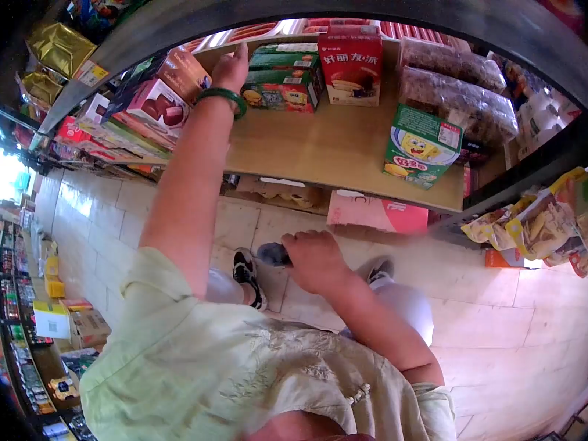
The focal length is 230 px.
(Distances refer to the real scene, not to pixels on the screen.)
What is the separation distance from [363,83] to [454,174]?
0.774 feet

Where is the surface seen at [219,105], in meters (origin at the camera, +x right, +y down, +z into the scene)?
(-0.108, -0.161, 0.278)

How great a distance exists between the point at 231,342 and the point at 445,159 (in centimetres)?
32.9

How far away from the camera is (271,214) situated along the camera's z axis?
3.096 feet

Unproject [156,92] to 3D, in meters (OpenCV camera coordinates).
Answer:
(-0.201, -0.184, 0.243)

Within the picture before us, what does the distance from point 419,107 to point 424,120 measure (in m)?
0.03

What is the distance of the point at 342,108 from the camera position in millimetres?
408

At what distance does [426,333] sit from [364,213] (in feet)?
0.97

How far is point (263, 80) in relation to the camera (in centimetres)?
36.4

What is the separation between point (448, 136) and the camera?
204 millimetres

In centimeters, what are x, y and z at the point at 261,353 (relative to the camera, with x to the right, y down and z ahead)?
(-3.9, 15.0, 22.3)

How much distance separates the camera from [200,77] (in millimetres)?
376

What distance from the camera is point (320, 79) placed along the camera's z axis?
391mm

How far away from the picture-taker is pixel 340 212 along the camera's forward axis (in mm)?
519

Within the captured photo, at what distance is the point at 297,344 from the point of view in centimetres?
27.0

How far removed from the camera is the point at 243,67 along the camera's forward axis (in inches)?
11.34
